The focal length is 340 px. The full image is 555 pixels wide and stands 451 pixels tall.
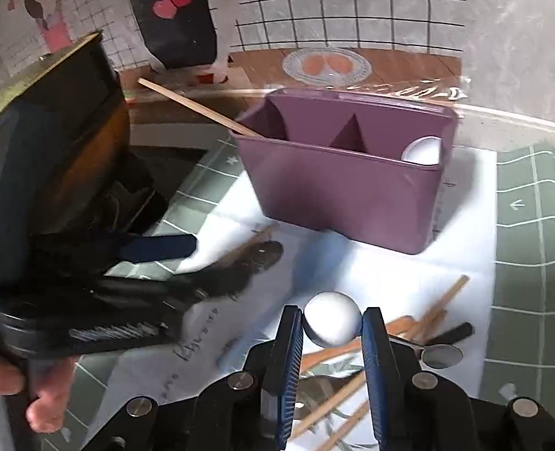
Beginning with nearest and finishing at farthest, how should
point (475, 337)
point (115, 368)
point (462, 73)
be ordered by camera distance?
point (475, 337), point (115, 368), point (462, 73)

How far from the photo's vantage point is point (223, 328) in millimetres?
289

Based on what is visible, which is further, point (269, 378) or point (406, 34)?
point (406, 34)

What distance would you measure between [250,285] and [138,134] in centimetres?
43.6

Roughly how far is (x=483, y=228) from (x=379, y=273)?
0.118 m

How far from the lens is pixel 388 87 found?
369 mm

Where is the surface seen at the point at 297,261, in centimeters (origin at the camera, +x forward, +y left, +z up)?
(31.6, -1.9, -3.4)

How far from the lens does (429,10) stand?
0.898ft

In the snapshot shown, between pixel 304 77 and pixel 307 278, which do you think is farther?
pixel 304 77

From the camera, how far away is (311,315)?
4.58 inches

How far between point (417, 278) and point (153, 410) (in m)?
0.254

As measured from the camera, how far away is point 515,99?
29.5cm

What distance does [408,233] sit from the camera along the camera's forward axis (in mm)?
270

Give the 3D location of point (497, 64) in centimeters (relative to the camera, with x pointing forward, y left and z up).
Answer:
(27.8, -23.1, 18.0)

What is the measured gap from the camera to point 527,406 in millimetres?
53

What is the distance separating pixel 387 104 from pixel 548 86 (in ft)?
0.662

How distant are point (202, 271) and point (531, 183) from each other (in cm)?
33.2

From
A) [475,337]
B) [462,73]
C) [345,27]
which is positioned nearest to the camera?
[475,337]

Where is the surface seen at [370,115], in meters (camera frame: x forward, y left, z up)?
(0.290, -0.083, 0.102)

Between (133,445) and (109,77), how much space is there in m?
0.348

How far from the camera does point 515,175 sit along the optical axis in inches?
11.98

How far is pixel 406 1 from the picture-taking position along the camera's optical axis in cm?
27.8
